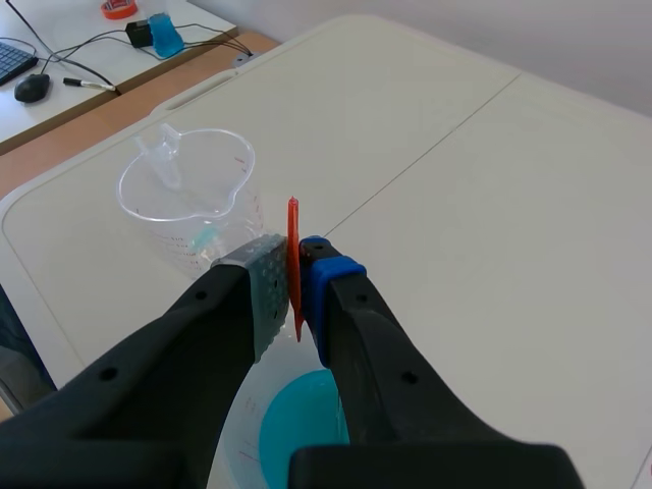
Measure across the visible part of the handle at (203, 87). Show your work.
True size ≈ 12.1 cm
Edges: (152, 115), (236, 70)
Size in the image = √((236 − 152)² + (115 − 70)²) = 95 px
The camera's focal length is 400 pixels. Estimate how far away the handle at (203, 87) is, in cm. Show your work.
Distance = focal length × true size ÷ size in the image = 400 × 12.1 ÷ 95 = 50.9 cm
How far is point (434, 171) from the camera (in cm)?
38.5
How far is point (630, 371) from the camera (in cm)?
26.6
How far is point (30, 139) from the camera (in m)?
0.814
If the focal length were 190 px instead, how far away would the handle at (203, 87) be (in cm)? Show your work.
Distance = focal length × true size ÷ size in the image = 190 × 12.1 ÷ 95 = 24.2 cm
